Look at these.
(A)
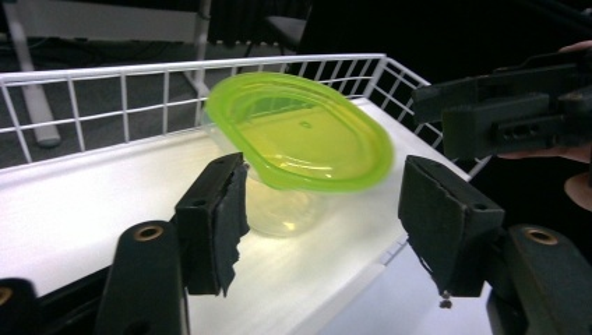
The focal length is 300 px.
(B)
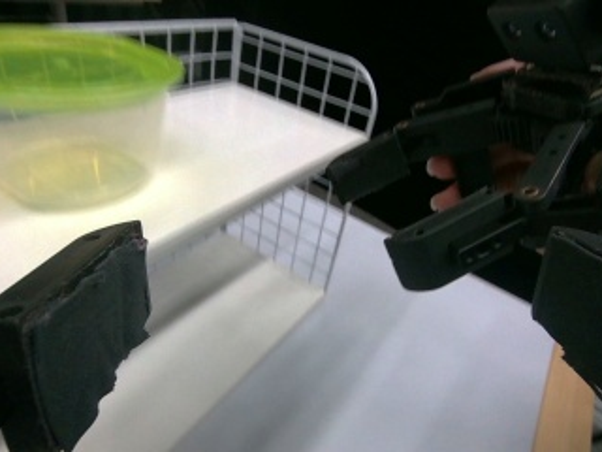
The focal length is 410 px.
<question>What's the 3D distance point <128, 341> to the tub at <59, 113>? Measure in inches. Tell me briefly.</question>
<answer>Looks like 4.8in.</answer>
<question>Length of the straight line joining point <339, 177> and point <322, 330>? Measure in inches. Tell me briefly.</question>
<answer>Around 9.8in, point to point.</answer>
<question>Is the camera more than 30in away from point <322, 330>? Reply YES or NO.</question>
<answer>NO</answer>
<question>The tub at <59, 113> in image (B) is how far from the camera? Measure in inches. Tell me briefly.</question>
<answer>Its depth is about 6.4in.</answer>
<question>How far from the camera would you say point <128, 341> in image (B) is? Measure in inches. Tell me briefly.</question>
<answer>Roughly 3.2in from the viewpoint.</answer>
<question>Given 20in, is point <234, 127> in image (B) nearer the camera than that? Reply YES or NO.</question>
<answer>YES</answer>
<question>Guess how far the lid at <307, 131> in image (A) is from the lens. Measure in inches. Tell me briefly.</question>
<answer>Close to 7.6in.</answer>
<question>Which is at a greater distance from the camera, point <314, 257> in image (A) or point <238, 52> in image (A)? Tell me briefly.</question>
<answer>It would be point <238, 52> in image (A).</answer>
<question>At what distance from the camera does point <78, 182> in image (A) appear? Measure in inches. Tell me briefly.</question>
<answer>Around 6.7in.</answer>
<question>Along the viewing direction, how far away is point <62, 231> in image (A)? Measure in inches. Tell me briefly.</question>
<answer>About 5.9in.</answer>
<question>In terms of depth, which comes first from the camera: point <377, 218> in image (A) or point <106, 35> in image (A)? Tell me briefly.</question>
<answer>I'd say point <377, 218> in image (A).</answer>
